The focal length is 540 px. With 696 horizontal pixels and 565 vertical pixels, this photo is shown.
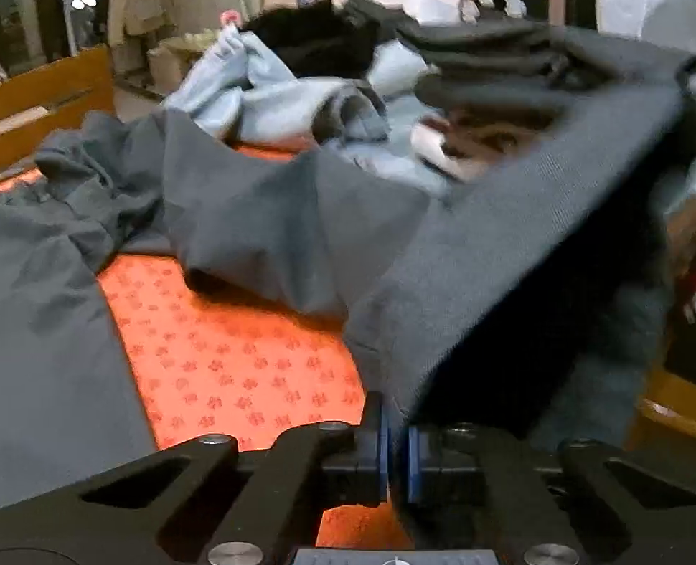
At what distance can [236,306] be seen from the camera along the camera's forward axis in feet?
1.458

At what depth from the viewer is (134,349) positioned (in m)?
0.407

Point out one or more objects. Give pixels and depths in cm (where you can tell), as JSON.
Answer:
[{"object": "grey trousers", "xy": [275, 219]}, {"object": "orange cloth", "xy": [217, 348], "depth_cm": 40.2}]

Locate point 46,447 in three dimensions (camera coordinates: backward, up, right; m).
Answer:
(-0.319, -0.114, -0.212)

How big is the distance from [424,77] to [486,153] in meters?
0.133

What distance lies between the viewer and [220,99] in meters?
0.758

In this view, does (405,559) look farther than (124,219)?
No

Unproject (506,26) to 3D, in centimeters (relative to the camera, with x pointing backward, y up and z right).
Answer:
(-51.5, 27.8, 16.7)

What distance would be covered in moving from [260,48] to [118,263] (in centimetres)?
46.8

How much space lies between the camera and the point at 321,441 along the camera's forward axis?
0.099 metres

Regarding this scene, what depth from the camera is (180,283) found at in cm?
47.8

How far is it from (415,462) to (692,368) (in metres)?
0.865

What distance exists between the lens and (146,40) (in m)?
4.896

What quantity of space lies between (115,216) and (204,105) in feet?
0.954

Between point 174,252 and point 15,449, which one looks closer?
point 15,449

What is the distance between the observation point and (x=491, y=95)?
0.516 meters

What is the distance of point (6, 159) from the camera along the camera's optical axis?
3.741ft
